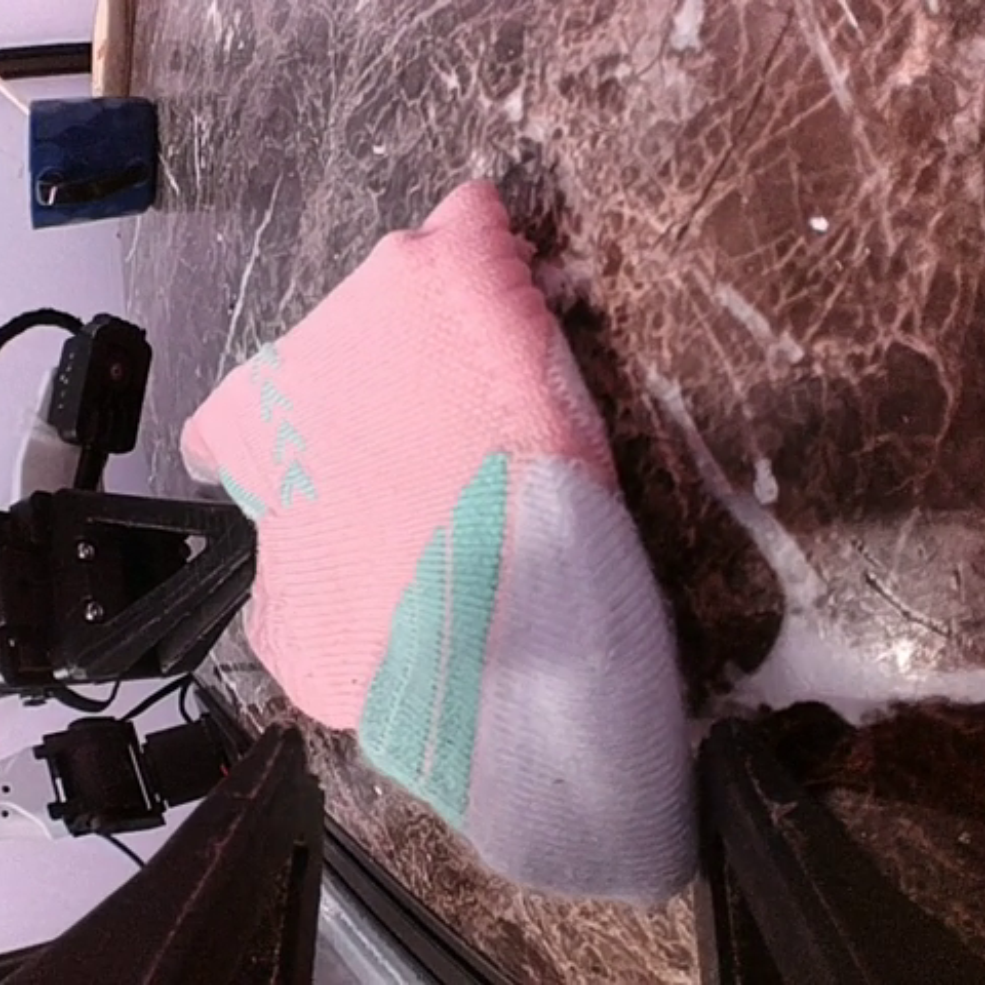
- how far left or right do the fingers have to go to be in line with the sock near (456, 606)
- About 8 millimetres left.
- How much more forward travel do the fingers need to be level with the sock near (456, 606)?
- Around 26 millimetres to go.
